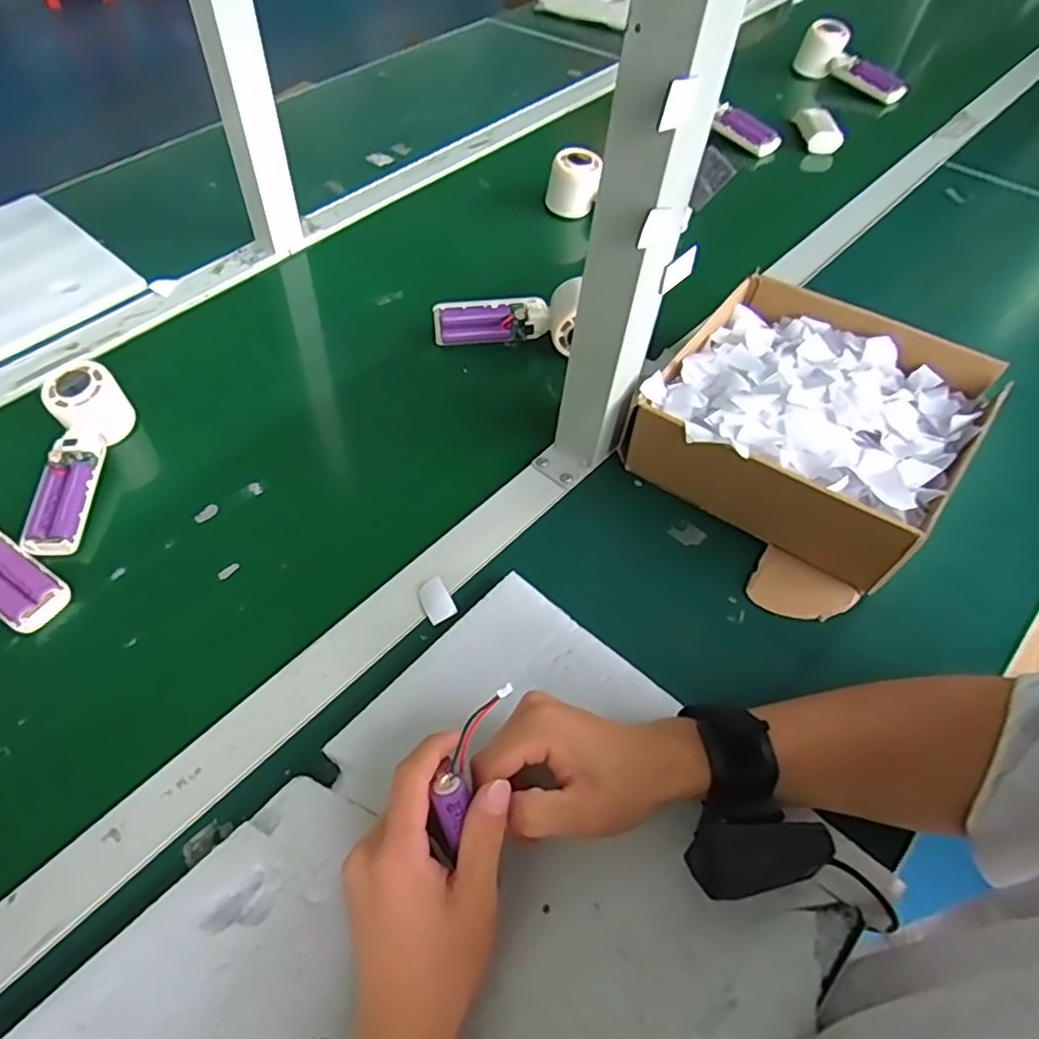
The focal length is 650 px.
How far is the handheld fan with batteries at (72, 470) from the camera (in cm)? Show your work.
Edge pixels: (94, 360), (68, 555)
Physical size ≈ 16.0 cm
Apparent size = √((94 − 68)² + (555 − 360)²) = 197 px
Distance from the camera = focal length × physical size / apparent size = 650 × 16.0 / 197 = 52.8 cm
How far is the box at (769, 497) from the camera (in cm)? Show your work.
Edge pixels: (923, 330), (763, 610)
Physical size ≈ 25.3 cm
Apparent size = √((923 − 763)² + (610 − 330)²) = 322 px
Distance from the camera = focal length × physical size / apparent size = 650 × 25.3 / 322 = 51.1 cm
